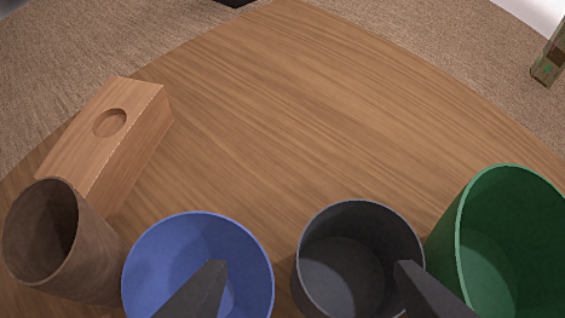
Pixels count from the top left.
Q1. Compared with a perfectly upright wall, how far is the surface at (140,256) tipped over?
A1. Approximately 19 deg

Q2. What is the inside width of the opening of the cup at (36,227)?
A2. Approximately 5.5 cm

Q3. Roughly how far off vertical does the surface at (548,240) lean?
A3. Approximately 8 deg

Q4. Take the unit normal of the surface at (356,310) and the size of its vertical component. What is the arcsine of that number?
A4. Approximately 90 deg

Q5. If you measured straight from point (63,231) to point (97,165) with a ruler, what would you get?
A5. Approximately 5.1 cm

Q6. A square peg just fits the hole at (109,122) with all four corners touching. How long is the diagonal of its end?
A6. Approximately 3.1 cm

